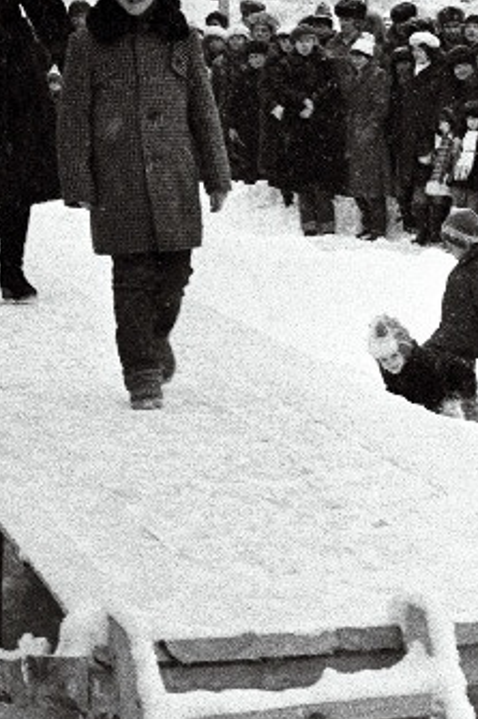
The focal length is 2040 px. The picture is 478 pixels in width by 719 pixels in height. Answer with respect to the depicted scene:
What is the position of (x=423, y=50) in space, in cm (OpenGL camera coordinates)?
(141, 235, -1555)

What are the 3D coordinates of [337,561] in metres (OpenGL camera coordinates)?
(0.20, -0.41, -4.21)

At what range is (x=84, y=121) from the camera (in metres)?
5.79

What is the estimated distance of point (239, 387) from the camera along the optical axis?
19.9ft

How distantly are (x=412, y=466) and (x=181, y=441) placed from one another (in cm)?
67

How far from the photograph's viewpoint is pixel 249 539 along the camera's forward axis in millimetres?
4411

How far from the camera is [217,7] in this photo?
28321mm

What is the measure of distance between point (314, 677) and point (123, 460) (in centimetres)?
147

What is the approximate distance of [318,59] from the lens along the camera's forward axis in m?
16.6

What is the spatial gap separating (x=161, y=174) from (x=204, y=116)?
24 centimetres

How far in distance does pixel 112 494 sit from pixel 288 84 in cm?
1220

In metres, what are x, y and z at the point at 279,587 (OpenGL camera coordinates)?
(0.08, -0.44, -4.02)

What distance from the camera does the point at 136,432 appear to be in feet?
17.9

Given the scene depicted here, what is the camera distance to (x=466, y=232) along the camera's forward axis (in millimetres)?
9398

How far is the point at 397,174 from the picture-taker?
15634 mm

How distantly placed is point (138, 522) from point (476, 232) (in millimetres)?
5131

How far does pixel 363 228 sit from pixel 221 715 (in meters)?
12.9

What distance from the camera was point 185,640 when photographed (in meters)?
3.64
